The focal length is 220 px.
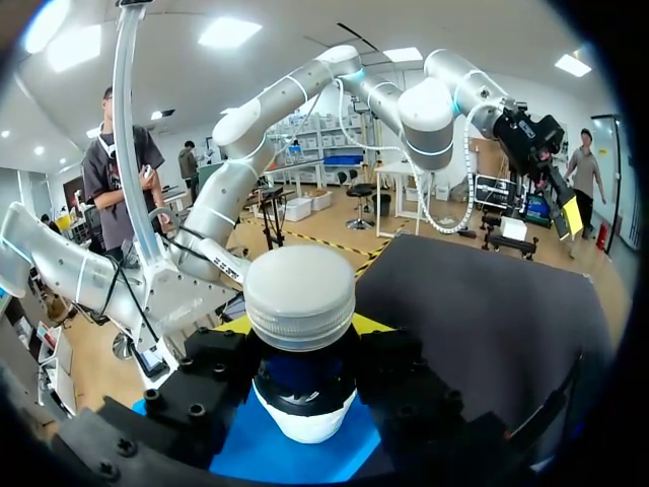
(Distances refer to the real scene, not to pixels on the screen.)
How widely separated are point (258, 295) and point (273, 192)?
1169mm

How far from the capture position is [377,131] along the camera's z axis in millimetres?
3727

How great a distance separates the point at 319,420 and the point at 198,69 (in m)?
3.72

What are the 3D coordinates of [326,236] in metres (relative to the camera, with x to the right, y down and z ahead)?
(0.155, -0.001, 2.387)

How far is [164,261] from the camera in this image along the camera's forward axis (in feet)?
1.15

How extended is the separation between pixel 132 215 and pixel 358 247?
196.5 centimetres

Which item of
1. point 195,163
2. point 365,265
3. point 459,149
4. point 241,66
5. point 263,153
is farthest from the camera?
point 195,163

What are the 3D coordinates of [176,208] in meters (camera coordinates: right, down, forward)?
(-1.483, -0.314, 2.010)

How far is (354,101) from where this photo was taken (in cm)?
361.9

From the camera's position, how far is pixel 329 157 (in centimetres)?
429.0

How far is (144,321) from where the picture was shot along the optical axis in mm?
300

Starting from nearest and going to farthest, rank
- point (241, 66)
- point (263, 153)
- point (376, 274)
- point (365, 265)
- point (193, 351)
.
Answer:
point (193, 351) < point (376, 274) < point (263, 153) < point (365, 265) < point (241, 66)

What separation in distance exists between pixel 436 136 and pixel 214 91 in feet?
14.65

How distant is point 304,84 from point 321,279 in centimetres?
55.7

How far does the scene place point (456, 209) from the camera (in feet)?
9.27

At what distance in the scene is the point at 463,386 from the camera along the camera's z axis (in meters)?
0.16

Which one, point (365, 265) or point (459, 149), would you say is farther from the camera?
point (459, 149)

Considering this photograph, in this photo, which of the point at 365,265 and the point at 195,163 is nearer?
the point at 365,265

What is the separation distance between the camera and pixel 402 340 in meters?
0.07

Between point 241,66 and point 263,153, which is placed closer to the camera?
point 263,153

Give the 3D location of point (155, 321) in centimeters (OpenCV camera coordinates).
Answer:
(-31.6, 17.0, 32.3)

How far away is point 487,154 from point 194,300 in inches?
163.69

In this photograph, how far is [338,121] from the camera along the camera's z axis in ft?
12.93
